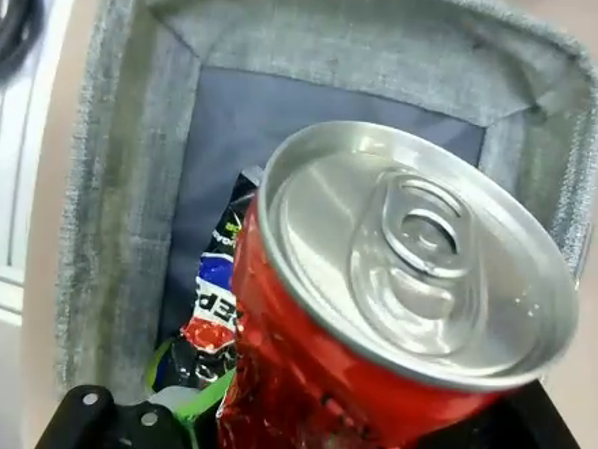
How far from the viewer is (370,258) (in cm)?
9.9

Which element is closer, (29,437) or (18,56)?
(29,437)

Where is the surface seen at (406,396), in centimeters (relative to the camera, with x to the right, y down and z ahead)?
(2.0, 3.3, 8.8)

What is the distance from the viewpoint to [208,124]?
25.7cm

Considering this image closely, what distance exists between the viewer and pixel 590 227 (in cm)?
28.2

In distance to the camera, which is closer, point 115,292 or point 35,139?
point 115,292

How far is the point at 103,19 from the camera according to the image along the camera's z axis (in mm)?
172

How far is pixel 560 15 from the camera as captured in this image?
258 millimetres

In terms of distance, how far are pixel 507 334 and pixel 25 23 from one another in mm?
451

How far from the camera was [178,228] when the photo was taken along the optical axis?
267 mm

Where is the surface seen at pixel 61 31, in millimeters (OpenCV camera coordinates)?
(-213, -173, 382)

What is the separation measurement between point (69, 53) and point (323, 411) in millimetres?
252

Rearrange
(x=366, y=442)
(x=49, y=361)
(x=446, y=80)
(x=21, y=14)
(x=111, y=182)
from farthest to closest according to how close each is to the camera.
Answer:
(x=21, y=14) → (x=49, y=361) → (x=446, y=80) → (x=111, y=182) → (x=366, y=442)

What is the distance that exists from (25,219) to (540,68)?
0.428 meters

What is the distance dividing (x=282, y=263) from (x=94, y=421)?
0.058 m

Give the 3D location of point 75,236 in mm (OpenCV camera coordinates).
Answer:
(-92, 5, 188)

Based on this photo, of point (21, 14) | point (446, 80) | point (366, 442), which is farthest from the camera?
point (21, 14)

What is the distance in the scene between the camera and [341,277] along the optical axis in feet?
0.311

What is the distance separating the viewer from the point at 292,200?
0.343 ft

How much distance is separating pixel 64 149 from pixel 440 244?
236 mm

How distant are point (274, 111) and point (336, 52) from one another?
46 mm

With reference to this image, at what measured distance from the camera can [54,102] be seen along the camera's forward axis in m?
0.258

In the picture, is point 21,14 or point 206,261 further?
point 21,14
